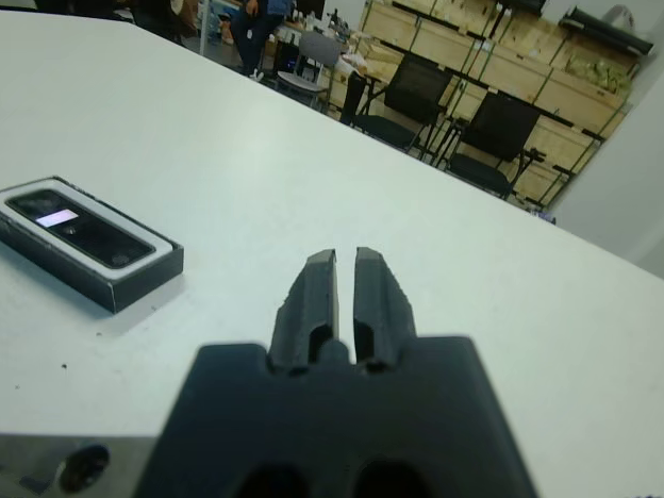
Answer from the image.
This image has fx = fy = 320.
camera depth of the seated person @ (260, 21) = 354.0 cm
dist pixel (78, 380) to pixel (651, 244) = 375.4 cm
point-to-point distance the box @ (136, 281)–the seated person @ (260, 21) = 420.9 cm
